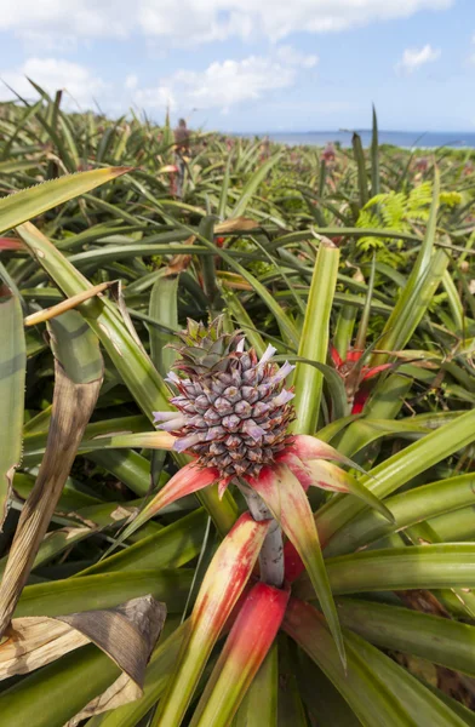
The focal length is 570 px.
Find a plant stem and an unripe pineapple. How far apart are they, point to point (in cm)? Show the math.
Plant stem: at (269, 542), depth ≈ 36.3 cm
Unripe pineapple: at (228, 402), depth ≈ 31.2 cm
Offset in the image plane ≈ 9.6 cm
Depth offset = 36.3 - 31.2 = 5.1 cm
Total distance = sqrt(offset in the image plane^2 + depth offset^2) = sqrt(9.6^2 + 5.1^2) = 10.9 cm
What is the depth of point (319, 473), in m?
0.327
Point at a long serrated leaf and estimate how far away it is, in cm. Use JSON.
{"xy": [299, 533], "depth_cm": 30.3}
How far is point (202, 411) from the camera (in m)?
0.320
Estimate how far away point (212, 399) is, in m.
0.315
